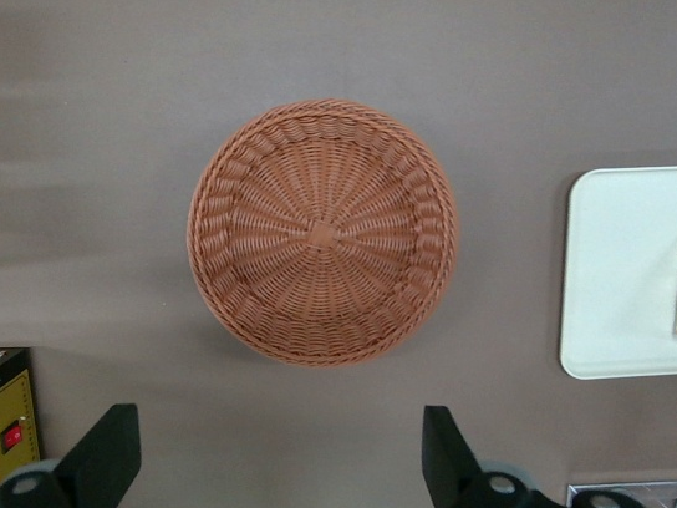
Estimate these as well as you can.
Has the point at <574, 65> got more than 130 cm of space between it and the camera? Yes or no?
no

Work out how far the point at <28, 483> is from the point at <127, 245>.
about 50.2 cm

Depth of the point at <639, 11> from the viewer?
about 55.9 cm

